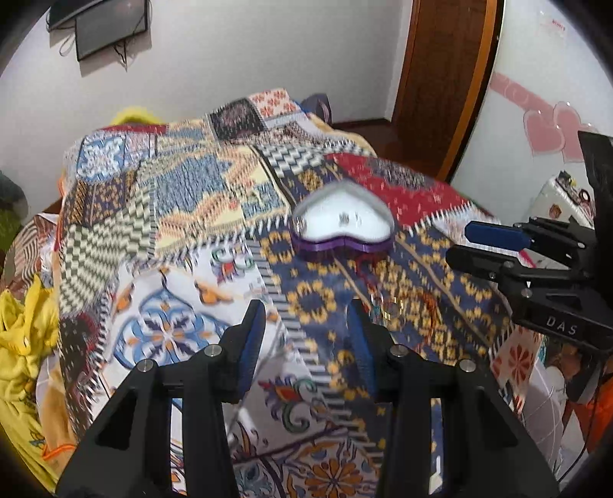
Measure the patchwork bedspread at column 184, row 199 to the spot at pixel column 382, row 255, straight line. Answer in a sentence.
The straight-line distance between the patchwork bedspread at column 184, row 199 and the spot at pixel column 382, row 255 is 253mm.
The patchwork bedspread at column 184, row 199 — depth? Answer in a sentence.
The estimated depth of the patchwork bedspread at column 184, row 199 from the camera is 278mm.
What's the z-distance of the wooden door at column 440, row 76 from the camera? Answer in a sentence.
Looking through the camera, the wooden door at column 440, row 76 is about 1234mm away.
